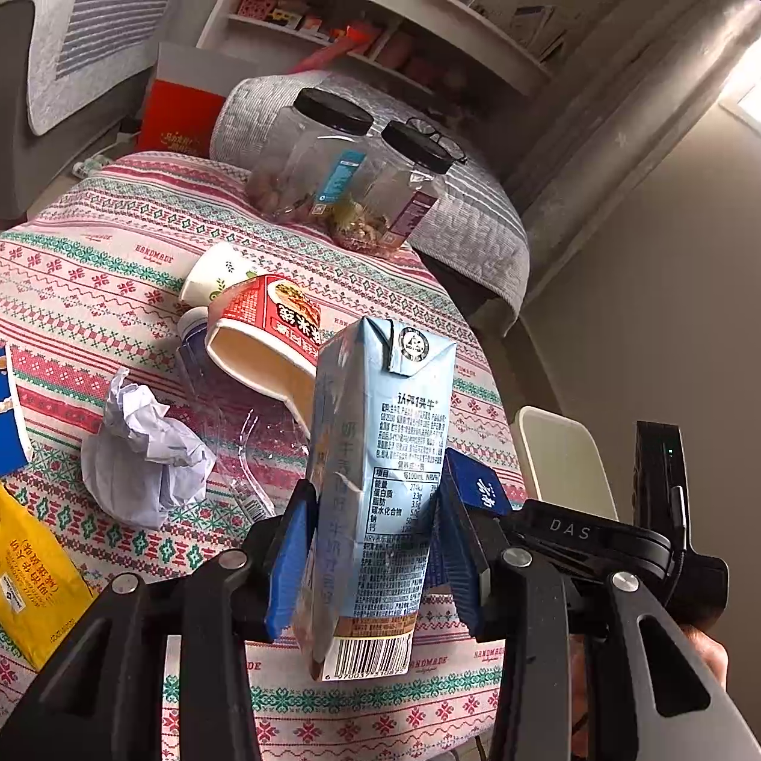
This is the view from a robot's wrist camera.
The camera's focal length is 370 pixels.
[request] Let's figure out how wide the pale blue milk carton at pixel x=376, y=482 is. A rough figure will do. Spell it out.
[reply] four centimetres
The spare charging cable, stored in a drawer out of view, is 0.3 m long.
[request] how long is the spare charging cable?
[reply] 0.3 m
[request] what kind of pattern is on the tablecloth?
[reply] It has bands of red and green geometric and snowflake-like motifs on a pale background.
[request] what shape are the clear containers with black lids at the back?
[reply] They're roughly cylindrical jars with round lids.
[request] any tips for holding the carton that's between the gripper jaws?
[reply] Grip its sides gently so the thin walls don't get crushed.
